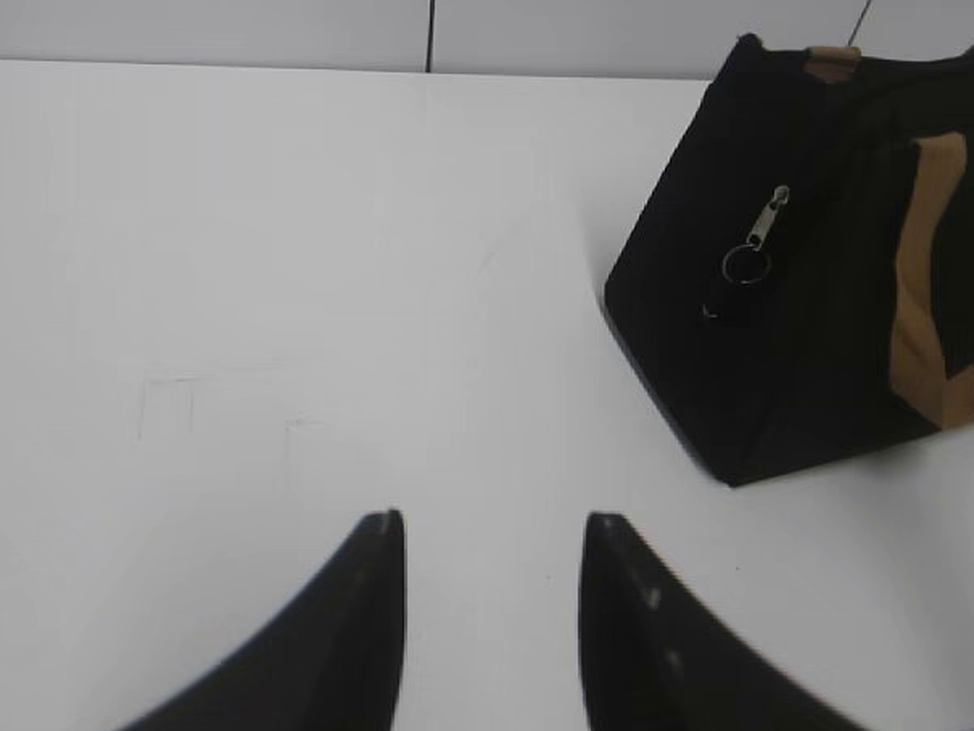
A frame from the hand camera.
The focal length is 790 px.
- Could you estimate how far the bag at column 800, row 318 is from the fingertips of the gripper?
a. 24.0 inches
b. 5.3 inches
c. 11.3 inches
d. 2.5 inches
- c
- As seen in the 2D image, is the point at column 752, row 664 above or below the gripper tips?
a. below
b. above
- a
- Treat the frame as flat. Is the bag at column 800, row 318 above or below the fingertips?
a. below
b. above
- b
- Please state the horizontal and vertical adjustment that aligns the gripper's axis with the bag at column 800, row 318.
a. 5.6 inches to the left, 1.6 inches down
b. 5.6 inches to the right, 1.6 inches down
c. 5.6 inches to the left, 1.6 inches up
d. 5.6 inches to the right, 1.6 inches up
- b
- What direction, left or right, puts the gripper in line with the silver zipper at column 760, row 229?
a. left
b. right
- b
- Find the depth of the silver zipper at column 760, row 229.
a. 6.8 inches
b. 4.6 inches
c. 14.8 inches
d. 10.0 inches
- c
